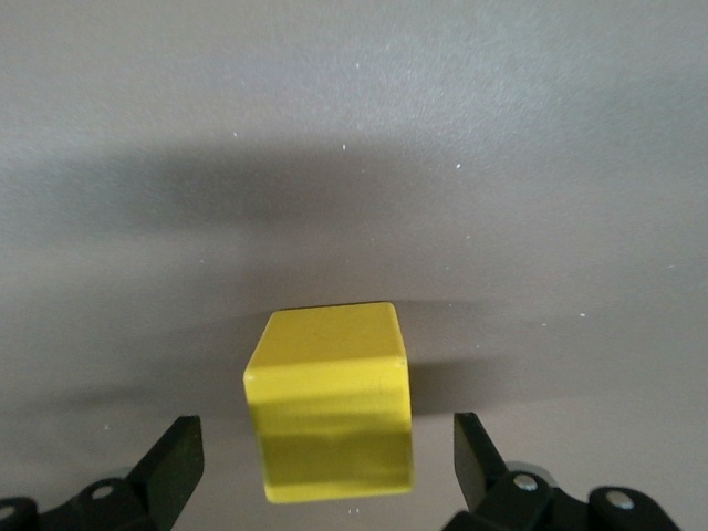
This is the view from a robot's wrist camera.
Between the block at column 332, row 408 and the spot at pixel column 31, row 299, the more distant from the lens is the spot at pixel column 31, row 299.
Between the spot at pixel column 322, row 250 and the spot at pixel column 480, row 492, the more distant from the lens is the spot at pixel column 322, row 250.
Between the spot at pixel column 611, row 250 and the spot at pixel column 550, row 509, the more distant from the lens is the spot at pixel column 611, row 250.
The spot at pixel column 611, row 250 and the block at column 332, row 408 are 13 centimetres apart.
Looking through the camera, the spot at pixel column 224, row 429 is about 19 centimetres away.
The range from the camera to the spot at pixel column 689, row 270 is 17 centimetres.
